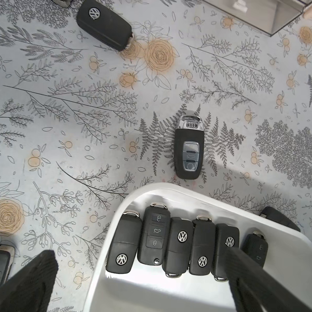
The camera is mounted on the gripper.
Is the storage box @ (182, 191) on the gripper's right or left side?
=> right
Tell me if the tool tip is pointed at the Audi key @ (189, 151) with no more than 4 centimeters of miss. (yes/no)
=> no
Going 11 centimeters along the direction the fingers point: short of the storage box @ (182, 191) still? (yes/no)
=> no
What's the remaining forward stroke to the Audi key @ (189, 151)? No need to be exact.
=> 14 centimeters
